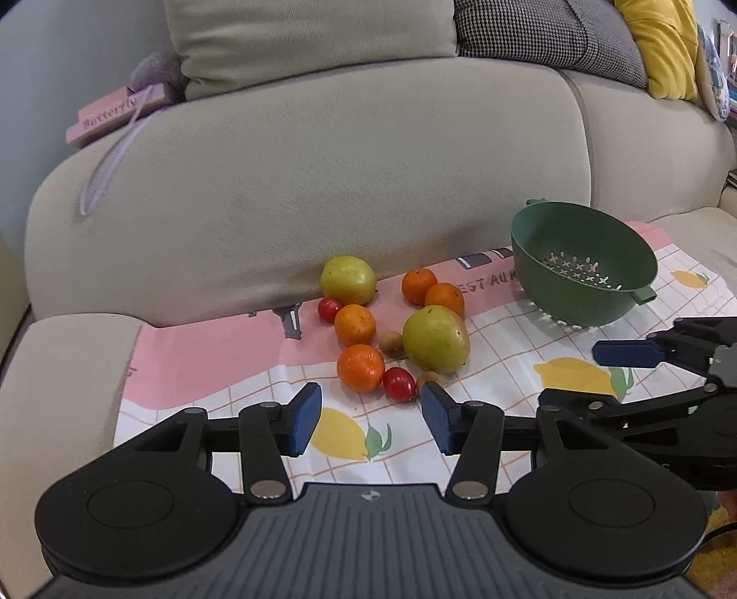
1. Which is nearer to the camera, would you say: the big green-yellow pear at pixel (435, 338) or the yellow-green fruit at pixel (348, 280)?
The big green-yellow pear is closer.
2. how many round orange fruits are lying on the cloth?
four of them
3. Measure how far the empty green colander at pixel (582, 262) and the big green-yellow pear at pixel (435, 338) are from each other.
Around 296 mm.
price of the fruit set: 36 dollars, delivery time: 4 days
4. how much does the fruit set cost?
the fruit set costs 36 dollars.
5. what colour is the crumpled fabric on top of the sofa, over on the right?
it's yellow.
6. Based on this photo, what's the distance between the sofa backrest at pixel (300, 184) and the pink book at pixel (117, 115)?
Just about 335 mm.
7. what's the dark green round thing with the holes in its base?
a colander
